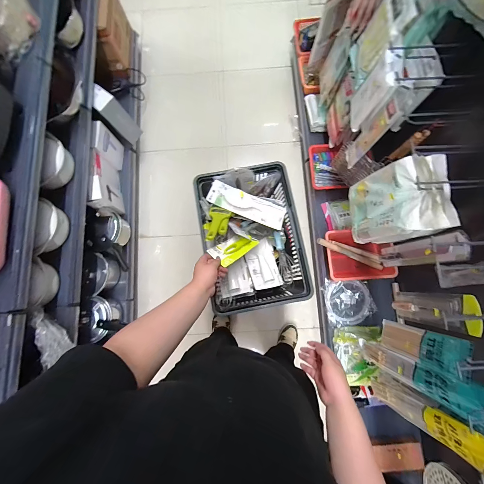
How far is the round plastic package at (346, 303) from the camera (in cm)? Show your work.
Endpoints: (325, 306), (376, 306)
Real size ~ 27.5 cm
Size in pixels = 376 - 325 = 51 px
Focal length ~ 240 px
Distance = focal length * real size / size in pixels = 240 * 27.5 / 51 = 129.4 cm
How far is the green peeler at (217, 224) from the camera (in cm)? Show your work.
Endpoints: (222, 209), (210, 241)
Real size ~ 10.4 cm
Size in pixels = sqrt((222 - 210)**2 + (241 - 209)**2) = 34 px
Distance = focal length * real size / size in pixels = 240 * 10.4 / 34 = 73.4 cm
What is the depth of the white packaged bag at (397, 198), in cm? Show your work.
Endpoints: (350, 210), (450, 189)
Real size ~ 34.5 cm
Size in pixels = sqrt((450 - 350)**2 + (210 - 189)**2) = 102 px
Distance = focal length * real size / size in pixels = 240 * 34.5 / 102 = 81.2 cm
